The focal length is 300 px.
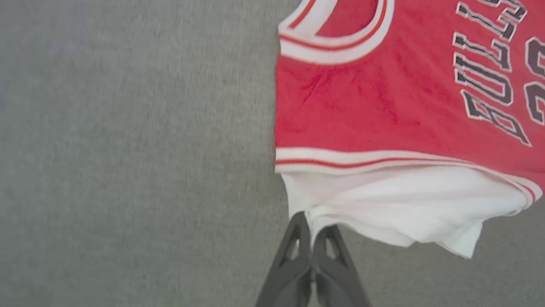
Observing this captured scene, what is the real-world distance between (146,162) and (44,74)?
7.8cm

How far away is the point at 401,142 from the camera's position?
0.192m

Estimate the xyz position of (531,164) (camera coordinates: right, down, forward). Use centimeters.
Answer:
(19.8, 0.7, 20.1)

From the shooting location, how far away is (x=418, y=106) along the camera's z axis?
199 mm

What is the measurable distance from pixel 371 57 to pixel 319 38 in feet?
0.126

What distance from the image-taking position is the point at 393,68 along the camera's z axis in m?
0.205

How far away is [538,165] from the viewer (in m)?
0.201

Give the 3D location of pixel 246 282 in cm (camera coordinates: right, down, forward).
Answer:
(-1.7, 8.1, 18.8)

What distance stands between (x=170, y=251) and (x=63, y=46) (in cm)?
13.9

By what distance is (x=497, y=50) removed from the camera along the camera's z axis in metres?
0.228

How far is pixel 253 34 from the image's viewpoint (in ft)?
0.702

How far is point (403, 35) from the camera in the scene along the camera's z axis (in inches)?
8.41

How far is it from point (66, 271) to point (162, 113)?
106 mm

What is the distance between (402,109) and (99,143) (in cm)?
19.1

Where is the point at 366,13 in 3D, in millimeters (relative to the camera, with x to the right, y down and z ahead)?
(68, -102, 214)

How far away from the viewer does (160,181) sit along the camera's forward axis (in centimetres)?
19.1

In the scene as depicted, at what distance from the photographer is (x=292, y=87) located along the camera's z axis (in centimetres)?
20.2

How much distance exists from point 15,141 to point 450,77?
0.925 ft
